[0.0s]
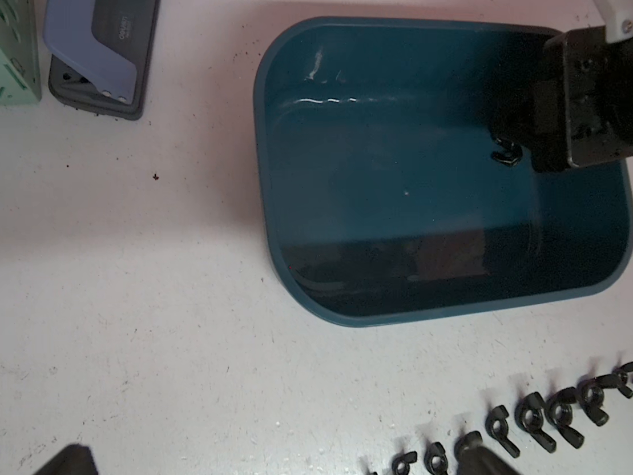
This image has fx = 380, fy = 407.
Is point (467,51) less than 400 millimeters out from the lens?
yes
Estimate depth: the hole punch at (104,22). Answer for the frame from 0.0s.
232 millimeters
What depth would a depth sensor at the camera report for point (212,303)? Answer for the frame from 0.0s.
242 millimeters
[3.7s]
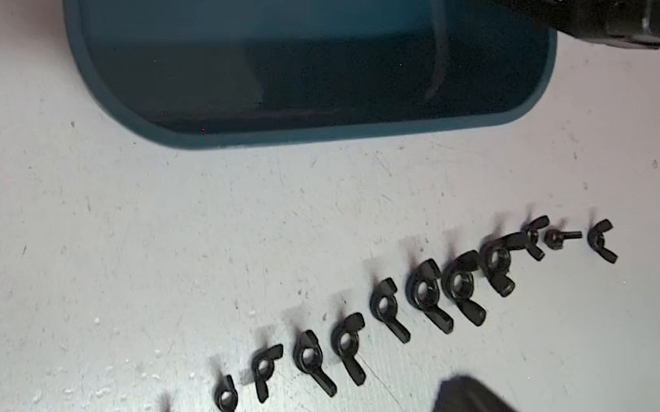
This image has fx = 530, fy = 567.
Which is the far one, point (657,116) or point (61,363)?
point (657,116)
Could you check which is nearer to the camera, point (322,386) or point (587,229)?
point (322,386)
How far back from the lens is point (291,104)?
291 millimeters
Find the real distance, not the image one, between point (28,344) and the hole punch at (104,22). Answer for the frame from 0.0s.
191 millimeters
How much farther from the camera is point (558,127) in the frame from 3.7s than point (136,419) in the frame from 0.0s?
196 millimeters
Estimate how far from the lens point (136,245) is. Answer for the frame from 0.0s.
232 millimeters
